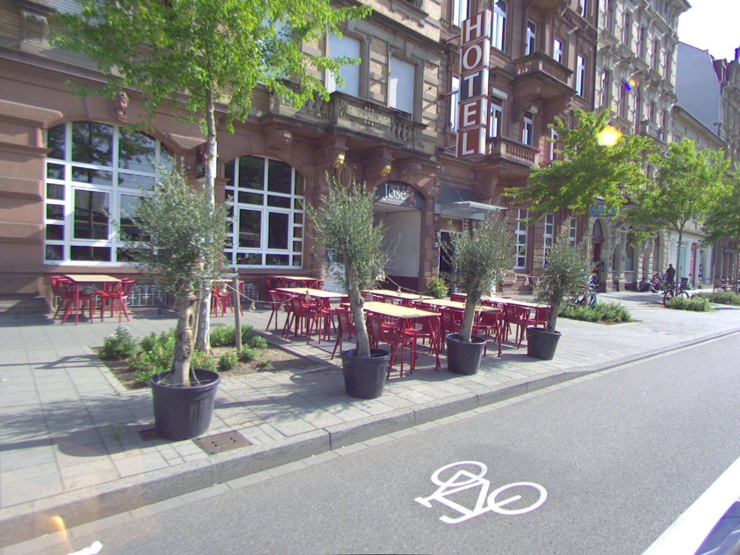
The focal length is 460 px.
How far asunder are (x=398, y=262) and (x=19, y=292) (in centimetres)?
1128

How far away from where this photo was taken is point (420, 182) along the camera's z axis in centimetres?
1545

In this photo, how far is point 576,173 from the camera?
1353 cm

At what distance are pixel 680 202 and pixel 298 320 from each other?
1780 cm

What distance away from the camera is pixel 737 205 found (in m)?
24.8

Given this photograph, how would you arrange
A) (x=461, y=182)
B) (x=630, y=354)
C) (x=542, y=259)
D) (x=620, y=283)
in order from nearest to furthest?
(x=542, y=259) → (x=630, y=354) → (x=461, y=182) → (x=620, y=283)

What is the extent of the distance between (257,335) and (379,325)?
114 inches

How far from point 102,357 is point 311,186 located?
7880 millimetres

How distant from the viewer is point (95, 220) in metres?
20.7

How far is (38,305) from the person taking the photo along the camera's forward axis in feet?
28.6

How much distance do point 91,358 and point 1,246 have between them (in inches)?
170

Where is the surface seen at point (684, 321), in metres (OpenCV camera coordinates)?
(9.18, 1.23, 13.17)

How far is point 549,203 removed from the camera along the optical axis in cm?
1343

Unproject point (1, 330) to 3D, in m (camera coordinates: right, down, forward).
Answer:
(-5.56, 0.78, 7.10)

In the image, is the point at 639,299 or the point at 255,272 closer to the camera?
the point at 255,272

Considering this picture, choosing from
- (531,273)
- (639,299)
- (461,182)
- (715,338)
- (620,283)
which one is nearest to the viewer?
(531,273)

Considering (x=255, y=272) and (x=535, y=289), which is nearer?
(x=535, y=289)

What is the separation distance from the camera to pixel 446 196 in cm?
1641

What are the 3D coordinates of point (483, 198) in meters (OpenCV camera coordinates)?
(4.39, -2.93, 17.53)

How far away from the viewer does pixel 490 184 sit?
666 inches

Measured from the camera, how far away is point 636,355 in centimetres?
801

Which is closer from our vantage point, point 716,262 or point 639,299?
point 639,299

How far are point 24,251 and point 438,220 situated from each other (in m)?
11.6
